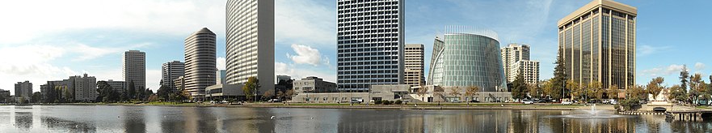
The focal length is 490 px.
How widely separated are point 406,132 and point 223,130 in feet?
65.3

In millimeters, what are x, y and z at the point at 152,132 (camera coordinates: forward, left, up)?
(52614, 21787, -7058)

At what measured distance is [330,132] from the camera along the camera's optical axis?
165 ft

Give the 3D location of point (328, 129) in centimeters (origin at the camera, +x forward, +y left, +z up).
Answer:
(5363, 300, -685)

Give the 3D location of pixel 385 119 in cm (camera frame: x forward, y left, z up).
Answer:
(6980, -425, -754)

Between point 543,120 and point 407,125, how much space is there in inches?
784

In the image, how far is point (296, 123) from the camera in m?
63.2

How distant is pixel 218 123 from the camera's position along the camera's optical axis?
63.8 metres

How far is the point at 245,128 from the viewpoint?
55.3 m

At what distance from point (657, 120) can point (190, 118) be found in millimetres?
68394

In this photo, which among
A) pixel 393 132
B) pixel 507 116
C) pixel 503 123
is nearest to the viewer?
pixel 393 132

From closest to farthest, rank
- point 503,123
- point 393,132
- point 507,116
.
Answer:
point 393,132
point 503,123
point 507,116

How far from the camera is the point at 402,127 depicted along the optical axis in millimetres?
54986

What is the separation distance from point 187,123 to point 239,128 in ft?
44.3

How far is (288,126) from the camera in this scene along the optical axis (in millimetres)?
58768

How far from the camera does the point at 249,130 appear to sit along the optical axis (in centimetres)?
5331

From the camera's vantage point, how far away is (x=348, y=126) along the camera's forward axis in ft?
186

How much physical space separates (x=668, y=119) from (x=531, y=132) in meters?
34.7

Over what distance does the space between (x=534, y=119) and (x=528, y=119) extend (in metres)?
0.84

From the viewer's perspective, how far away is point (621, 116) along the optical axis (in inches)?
3003

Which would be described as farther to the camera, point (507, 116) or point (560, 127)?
point (507, 116)

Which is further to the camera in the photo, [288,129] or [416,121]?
[416,121]
